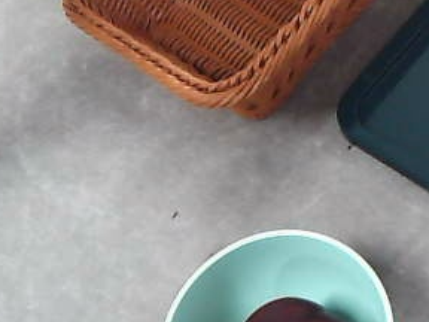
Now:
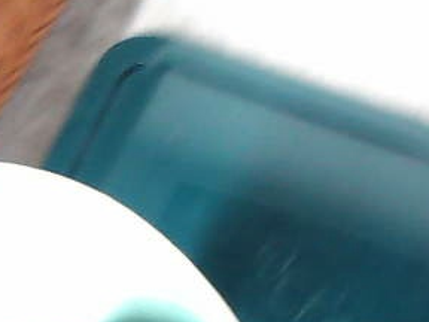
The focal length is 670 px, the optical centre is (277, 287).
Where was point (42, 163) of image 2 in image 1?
[415, 8]
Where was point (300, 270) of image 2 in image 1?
out of view
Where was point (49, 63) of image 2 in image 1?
out of view
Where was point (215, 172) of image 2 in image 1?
out of view
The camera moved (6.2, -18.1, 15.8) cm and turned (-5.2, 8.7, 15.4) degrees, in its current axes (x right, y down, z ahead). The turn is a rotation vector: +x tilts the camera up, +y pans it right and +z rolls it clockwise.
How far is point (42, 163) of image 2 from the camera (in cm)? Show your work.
Match in image 1: (415, 8)
Lens distortion: small
Without the rotation = (415, 8) rotated by (5.2, -8.7, -15.4) degrees = (227, -76)
Shift in y = -76 - 163 = -239 px
Pixels from centre = -76 - 287 = -363 px
Depth = (focal length * move down - pixels from centre * move ahead) / shift = (670 * (-18.1) - (-363) * 15.8) / (-239) = (-12127 - (-5735.4)) / (-239) = -6391.6 / (-239) = 26.7 cm
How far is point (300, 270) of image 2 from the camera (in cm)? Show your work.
Match in image 1: out of view, so can't triangulate
Depth ~ 23.2 cm
